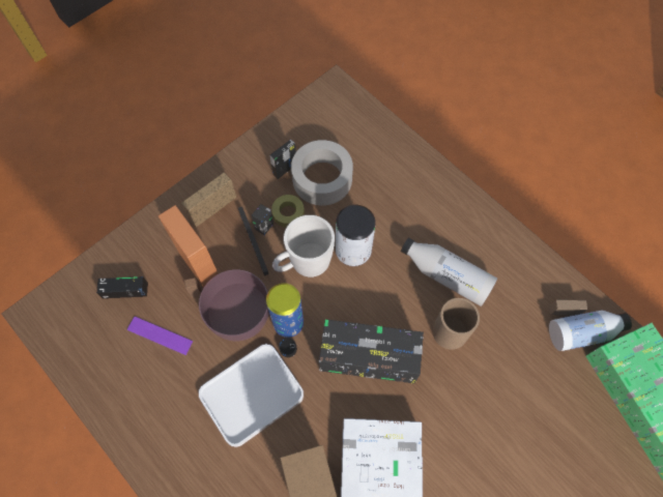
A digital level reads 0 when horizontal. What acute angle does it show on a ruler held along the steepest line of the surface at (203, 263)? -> approx. 90 degrees
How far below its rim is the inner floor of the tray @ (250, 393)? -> approx. 1.3 cm
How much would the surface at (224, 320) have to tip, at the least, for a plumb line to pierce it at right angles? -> approx. 0 degrees
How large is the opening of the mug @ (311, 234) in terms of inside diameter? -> approx. 7.6 cm
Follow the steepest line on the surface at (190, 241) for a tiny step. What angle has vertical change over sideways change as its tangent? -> approx. 0 degrees
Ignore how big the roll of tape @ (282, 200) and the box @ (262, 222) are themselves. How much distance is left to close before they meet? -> approx. 0.6 cm
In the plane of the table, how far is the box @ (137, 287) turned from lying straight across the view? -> approx. 3 degrees
